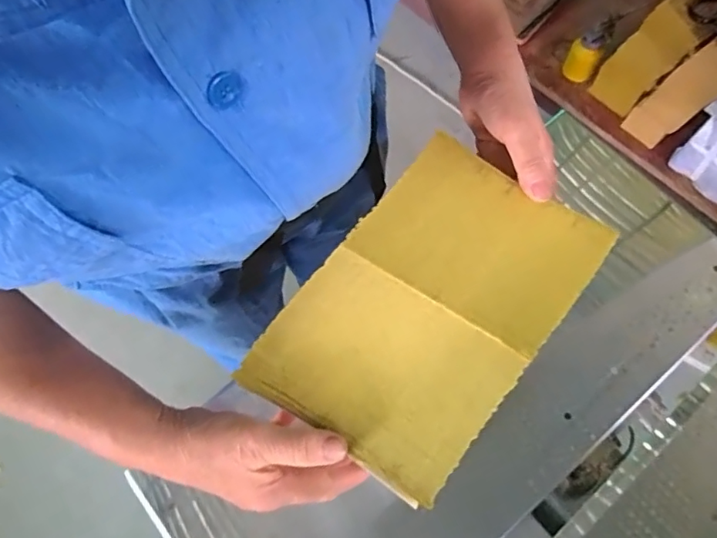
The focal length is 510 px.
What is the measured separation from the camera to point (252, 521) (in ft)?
1.550

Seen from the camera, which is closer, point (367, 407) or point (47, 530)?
point (367, 407)

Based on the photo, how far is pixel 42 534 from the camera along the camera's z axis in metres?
1.155

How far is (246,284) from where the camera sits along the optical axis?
53.1cm

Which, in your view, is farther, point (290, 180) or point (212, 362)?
point (212, 362)

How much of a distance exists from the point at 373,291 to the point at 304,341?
62 millimetres

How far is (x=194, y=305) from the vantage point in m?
0.561

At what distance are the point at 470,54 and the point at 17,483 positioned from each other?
1.336 m

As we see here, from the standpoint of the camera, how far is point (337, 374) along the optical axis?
1.181ft

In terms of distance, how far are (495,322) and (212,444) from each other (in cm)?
20.8

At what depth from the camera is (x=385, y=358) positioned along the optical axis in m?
0.364

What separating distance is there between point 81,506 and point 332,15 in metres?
1.328

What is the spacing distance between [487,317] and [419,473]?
11.7 cm

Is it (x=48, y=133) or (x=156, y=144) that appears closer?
(x=48, y=133)

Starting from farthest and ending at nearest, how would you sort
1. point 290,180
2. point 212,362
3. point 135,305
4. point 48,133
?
1. point 212,362
2. point 135,305
3. point 290,180
4. point 48,133

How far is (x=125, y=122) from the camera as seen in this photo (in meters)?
0.199

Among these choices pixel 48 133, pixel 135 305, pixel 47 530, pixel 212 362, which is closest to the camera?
pixel 48 133

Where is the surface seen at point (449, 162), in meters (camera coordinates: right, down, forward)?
(0.073, -0.086, 0.412)

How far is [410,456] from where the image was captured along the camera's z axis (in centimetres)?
34.3

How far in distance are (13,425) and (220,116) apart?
1344 mm

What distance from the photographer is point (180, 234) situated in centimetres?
25.6

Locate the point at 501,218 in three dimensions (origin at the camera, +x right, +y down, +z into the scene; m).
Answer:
(0.110, -0.039, 0.394)

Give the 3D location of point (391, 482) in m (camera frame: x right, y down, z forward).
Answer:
(0.022, 0.142, 0.343)
